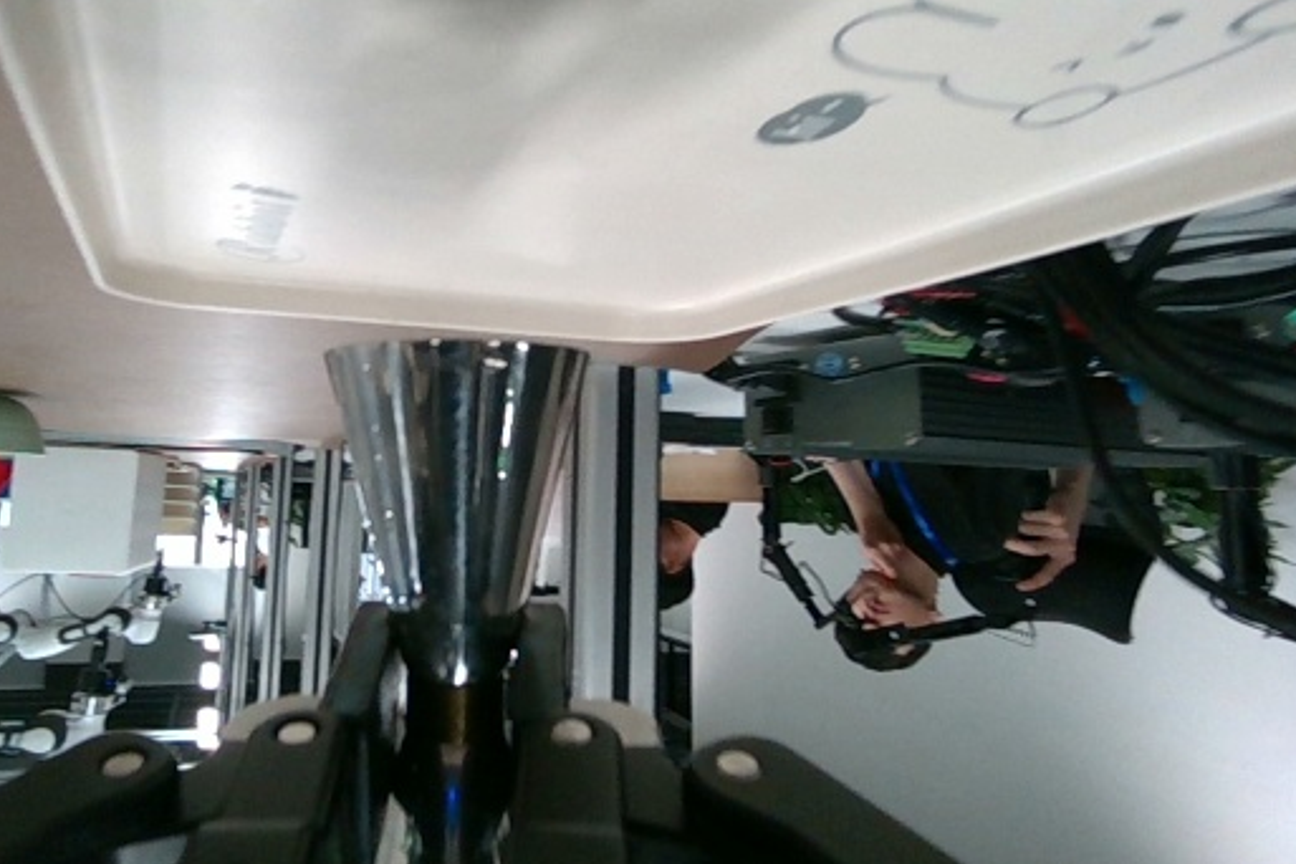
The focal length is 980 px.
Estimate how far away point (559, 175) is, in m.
0.23
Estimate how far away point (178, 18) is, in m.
0.15
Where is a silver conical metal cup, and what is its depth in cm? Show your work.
Position in the image: (456, 423)
Edge pixels: (456, 342), (456, 683)
Span in pixels = 683 − 342 = 341 px
Physical span ≈ 4.9 cm
Depth = focal length × physical span ÷ span in pixels = 980 × 4.9 ÷ 341 = 14.1 cm
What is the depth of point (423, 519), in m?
0.14
